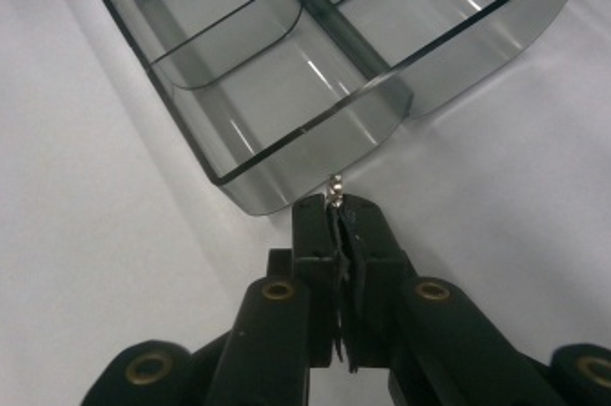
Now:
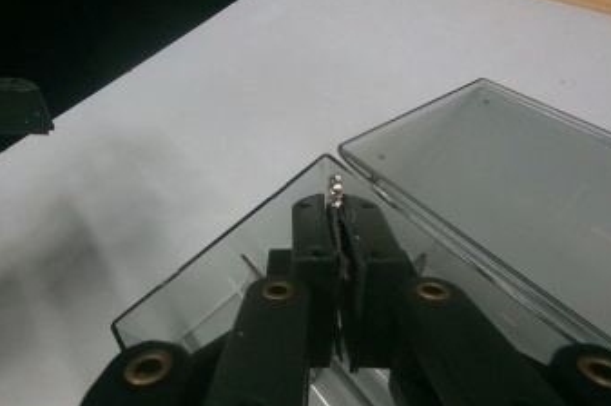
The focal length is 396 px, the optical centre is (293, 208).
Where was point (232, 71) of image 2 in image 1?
out of view
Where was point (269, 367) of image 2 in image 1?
on the gripper
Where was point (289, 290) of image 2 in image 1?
on the gripper
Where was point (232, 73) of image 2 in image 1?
out of view
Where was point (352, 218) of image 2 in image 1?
on the gripper
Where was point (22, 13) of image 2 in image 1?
out of view
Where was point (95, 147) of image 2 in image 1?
out of view
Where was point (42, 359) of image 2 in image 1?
out of view
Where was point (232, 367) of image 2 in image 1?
on the gripper
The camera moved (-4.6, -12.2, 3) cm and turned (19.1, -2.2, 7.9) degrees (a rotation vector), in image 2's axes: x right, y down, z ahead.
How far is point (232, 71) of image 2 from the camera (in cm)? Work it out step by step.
In image 1: out of view, so can't triangulate
Estimated depth ≈ 32.0 cm
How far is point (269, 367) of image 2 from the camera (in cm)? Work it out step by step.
In image 1: it moves with the camera, so can't triangulate
Estimated depth ≈ 5.4 cm
